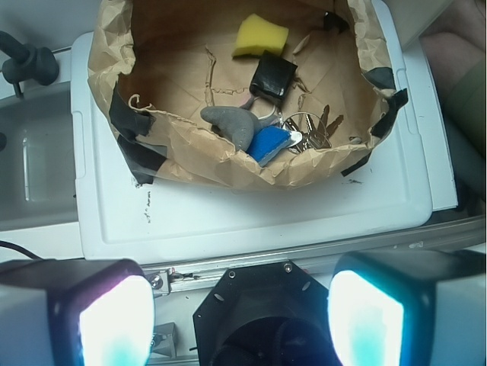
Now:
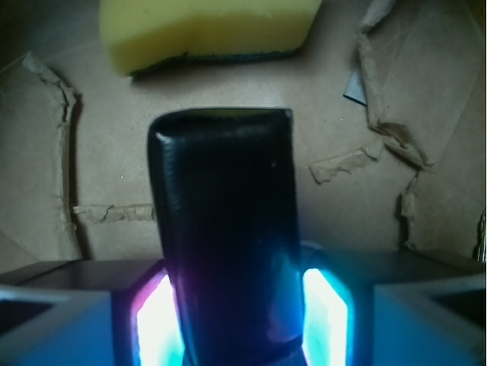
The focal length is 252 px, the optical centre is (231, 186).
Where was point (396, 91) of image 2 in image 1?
[302, 71]
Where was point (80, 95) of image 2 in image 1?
[215, 58]
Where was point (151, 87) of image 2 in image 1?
[236, 60]
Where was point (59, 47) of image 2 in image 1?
[210, 43]
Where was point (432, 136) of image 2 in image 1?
[311, 84]
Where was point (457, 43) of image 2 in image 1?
[324, 60]
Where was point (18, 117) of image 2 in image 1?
[195, 60]
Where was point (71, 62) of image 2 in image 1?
[214, 48]
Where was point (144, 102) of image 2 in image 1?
[234, 63]
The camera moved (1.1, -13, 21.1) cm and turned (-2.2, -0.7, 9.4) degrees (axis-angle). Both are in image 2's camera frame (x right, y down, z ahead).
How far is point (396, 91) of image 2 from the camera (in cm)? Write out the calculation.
Same point in image 1: (302, 71)
Lens distortion: too large to triangulate
Estimated depth ≈ 7.7 cm
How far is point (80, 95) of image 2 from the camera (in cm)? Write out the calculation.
Same point in image 1: (215, 58)
Lens distortion: too large to triangulate
Estimated depth ≈ 8.4 cm
